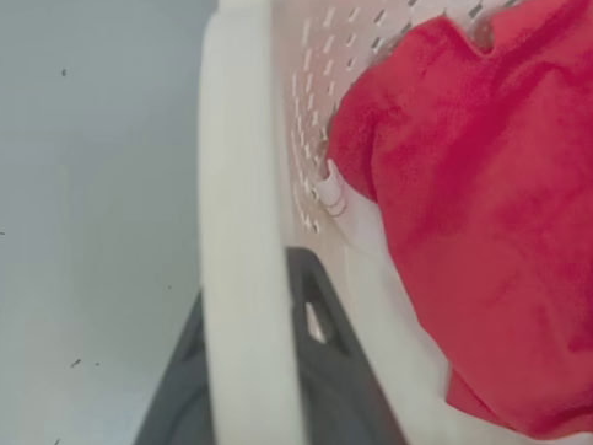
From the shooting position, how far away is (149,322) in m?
0.24

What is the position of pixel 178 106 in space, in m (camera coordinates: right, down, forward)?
(-0.048, -0.047, 0.239)

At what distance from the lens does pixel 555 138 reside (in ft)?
0.63

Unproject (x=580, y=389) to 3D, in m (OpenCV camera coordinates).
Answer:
(0.086, 0.050, 0.190)

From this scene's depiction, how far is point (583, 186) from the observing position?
0.19 metres

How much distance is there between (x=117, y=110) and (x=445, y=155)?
0.13 metres

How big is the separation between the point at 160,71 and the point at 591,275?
17.2 centimetres

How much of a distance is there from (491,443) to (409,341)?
0.140 feet

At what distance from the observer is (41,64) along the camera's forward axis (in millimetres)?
237

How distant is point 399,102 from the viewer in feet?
0.62

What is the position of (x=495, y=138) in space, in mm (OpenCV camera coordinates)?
(63, -27, 195)

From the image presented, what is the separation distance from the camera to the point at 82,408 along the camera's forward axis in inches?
9.45

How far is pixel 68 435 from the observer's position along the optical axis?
0.787 feet

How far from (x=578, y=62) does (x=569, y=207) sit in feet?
0.15

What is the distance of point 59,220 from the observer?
0.24m

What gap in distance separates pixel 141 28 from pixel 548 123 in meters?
0.16

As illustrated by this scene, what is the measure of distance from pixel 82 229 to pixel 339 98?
11.8 centimetres

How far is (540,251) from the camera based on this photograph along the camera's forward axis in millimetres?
195
